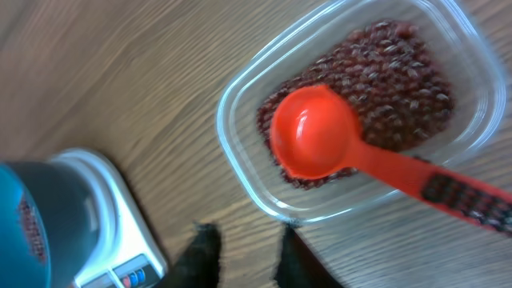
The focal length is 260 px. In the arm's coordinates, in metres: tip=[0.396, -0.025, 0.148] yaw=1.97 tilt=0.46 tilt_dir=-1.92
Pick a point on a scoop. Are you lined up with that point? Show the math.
Scoop: at (318, 146)
Going straight down, the gripper lands at: (301, 176)
Gap right in the image ≈ 0.010 m
Gap up in the image ≈ 0.021 m
Image right, in the arm's axes = (cos(yaw), sin(yaw)) = (cos(1.97), sin(1.97)) = (-0.389, 0.921)
Image up, in the arm's axes = (-sin(yaw), cos(yaw)) = (-0.921, -0.389)
Move = gap right · image right + gap up · image up = 0.010 · (-0.389, 0.921) + 0.021 · (-0.921, -0.389) = (-0.023, 0.001) m
Goal = tip + move = (0.396, -0.025) + (-0.023, 0.001) = (0.373, -0.024) m
Length of the move = √((-0.023)² + 0.001²) = 0.023 m
Lined up (within 0.02 m)? 0.023 ≥ 0.02, so no
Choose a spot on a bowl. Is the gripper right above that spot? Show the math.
Bowl: at (472, 69)
Going straight down, the gripper lands at: (301, 176)
Gap right in the image ≈ 0.092 m
Gap up in the image ≈ 0.070 m
Image right, in the arm's axes = (cos(yaw), sin(yaw)) = (cos(1.97), sin(1.97)) = (-0.389, 0.921)
Image up, in the arm's axes = (-sin(yaw), cos(yaw)) = (-0.921, -0.389)
Move = gap right · image right + gap up · image up = 0.092 · (-0.389, 0.921) + 0.070 · (-0.921, -0.389) = (-0.100, 0.058) m
Goal = tip + move = (0.396, -0.025) + (-0.100, 0.058) = (0.296, 0.033) m
Length of the move = √((-0.100)² + 0.058²) = 0.116 m
Lined up (within 0.02 m)? 0.116 ≥ 0.02, so no
